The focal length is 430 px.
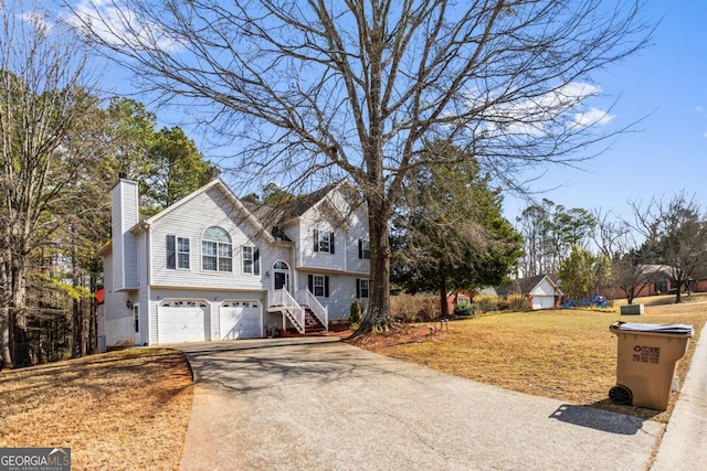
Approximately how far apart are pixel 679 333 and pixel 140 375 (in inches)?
381

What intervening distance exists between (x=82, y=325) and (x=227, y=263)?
52.9ft

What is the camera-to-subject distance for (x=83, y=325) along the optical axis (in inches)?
1187

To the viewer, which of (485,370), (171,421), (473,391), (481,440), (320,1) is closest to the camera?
(481,440)

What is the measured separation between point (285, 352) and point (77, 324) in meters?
22.0

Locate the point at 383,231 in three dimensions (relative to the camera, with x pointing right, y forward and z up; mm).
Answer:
(988, 14141, 144)

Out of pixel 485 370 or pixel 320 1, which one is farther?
pixel 320 1

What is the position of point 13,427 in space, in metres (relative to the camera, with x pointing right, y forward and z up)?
(-4.81, 6.15, -2.72)

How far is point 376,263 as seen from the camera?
14297 millimetres

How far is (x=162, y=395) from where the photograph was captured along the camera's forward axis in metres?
7.56

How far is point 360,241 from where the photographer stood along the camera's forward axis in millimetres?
25000

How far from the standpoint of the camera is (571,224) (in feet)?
210

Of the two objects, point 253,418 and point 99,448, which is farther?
point 253,418

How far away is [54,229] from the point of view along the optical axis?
15820 millimetres

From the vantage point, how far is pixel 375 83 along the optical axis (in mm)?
13031

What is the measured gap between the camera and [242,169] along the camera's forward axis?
1117 centimetres

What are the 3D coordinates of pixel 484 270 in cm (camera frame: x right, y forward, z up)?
(724, 2405, -195)

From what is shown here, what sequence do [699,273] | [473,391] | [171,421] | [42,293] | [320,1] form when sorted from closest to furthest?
[171,421]
[473,391]
[320,1]
[42,293]
[699,273]

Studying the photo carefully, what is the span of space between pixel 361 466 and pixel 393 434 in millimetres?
990

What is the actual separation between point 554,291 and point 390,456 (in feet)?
146

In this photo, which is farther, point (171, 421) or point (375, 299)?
point (375, 299)

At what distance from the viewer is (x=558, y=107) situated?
973 centimetres

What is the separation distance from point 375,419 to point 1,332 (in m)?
15.3
